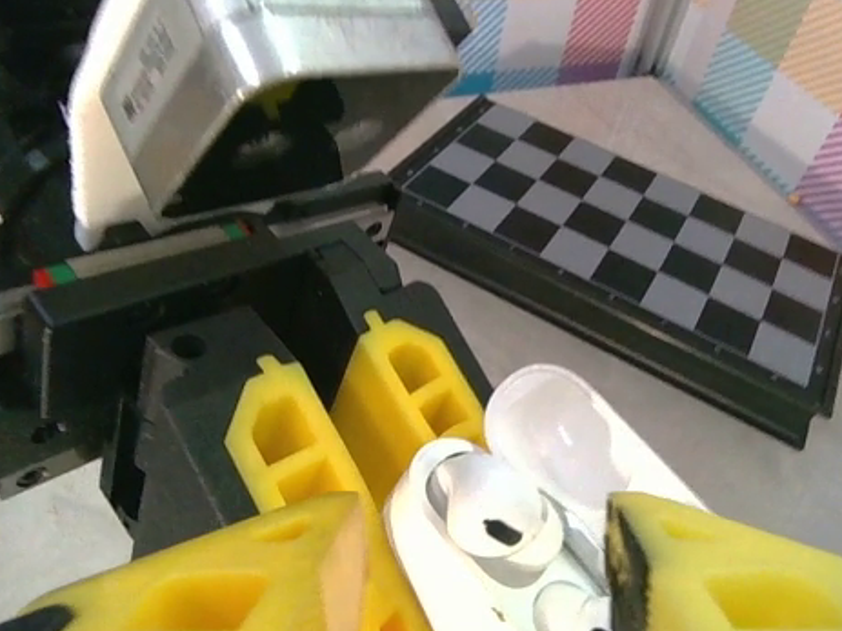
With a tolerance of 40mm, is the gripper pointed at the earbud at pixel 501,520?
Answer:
yes
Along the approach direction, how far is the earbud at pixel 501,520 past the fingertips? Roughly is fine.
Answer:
roughly 15mm
